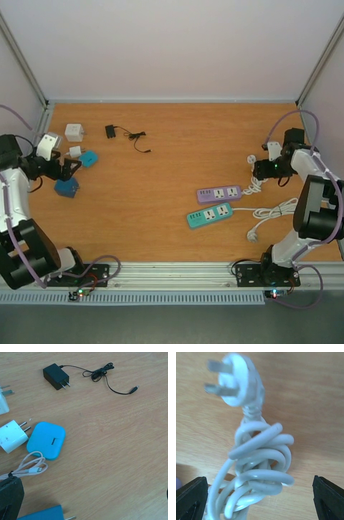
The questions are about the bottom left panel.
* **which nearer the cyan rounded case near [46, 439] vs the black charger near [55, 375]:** The cyan rounded case
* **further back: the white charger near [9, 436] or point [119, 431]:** Point [119, 431]
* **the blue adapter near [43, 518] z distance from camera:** 200 millimeters
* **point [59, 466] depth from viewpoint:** 286 millimeters
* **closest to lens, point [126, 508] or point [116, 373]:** Point [126, 508]
